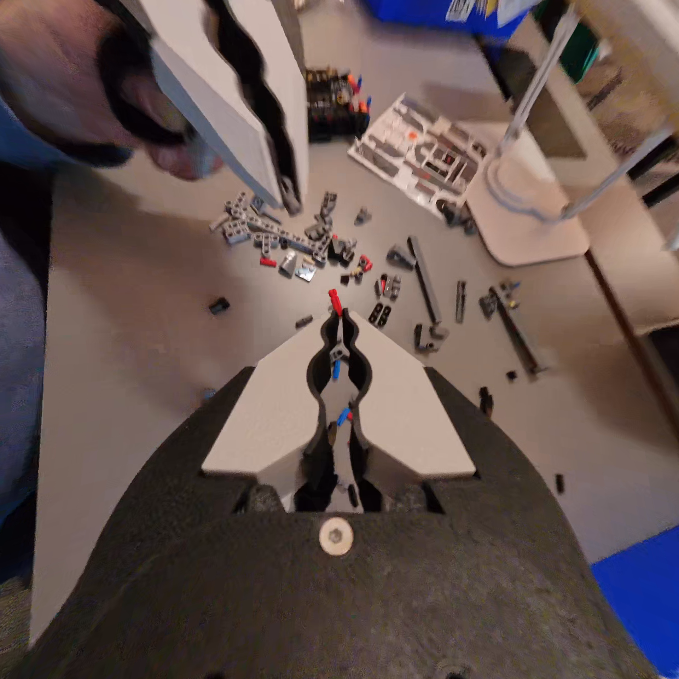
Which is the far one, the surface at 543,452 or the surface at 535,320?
The surface at 535,320.
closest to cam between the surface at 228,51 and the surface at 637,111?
The surface at 228,51.
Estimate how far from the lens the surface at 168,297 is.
Around 24.3 cm.
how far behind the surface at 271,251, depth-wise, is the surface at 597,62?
Around 195.8 cm.
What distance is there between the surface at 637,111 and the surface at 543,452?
Around 331.8 cm.
